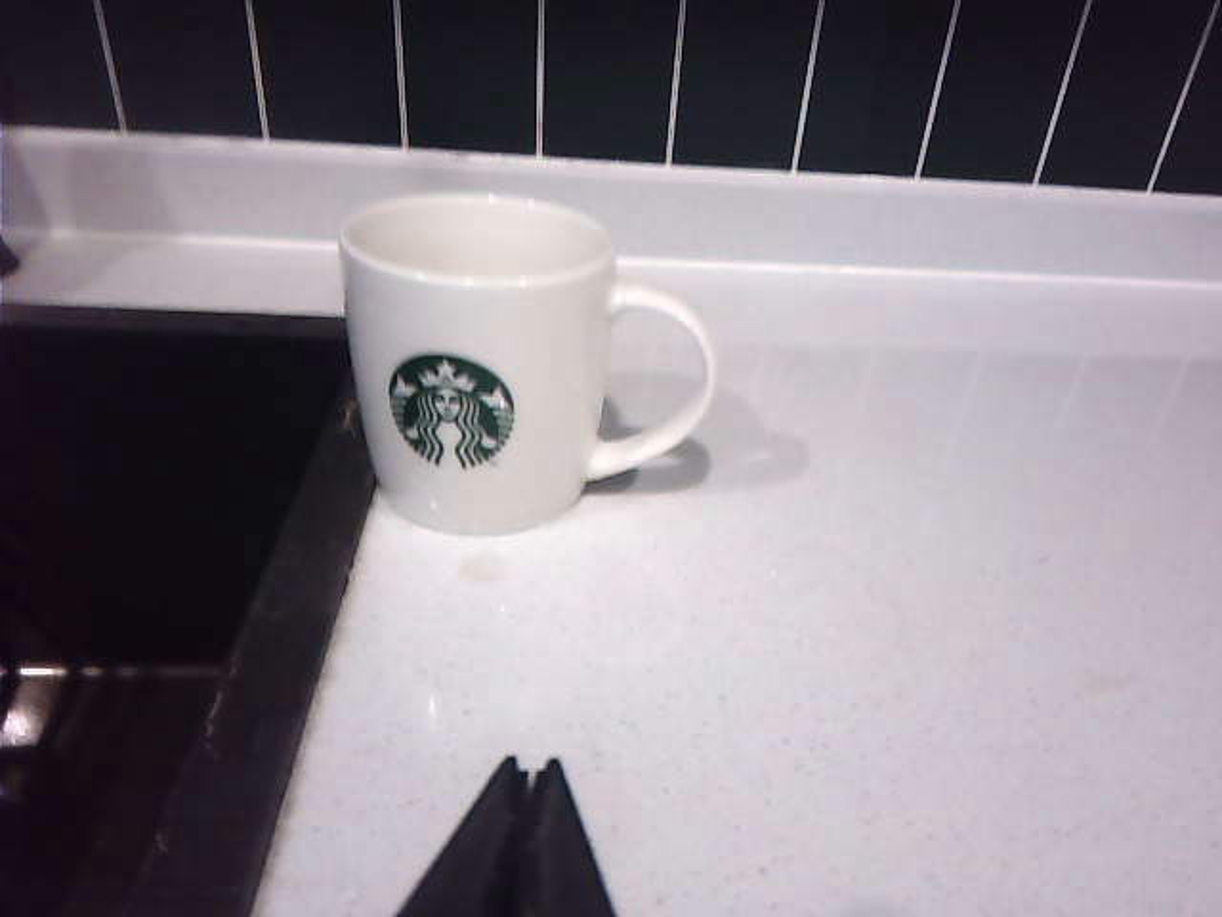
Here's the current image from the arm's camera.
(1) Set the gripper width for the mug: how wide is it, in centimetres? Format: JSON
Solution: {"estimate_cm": 11.1}
